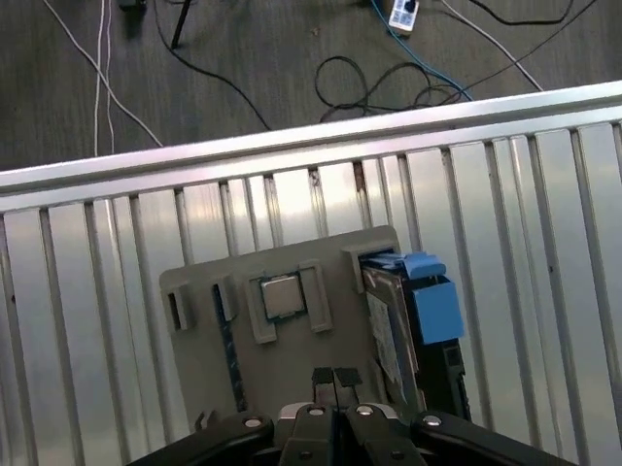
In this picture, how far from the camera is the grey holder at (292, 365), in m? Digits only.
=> 0.328
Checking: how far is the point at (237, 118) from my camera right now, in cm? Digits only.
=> 119.4
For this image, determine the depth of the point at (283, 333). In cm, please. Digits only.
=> 32.8
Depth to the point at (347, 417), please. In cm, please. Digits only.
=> 11.4
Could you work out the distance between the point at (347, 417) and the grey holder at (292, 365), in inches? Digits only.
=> 8.8
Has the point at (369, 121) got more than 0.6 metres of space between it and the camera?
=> No.
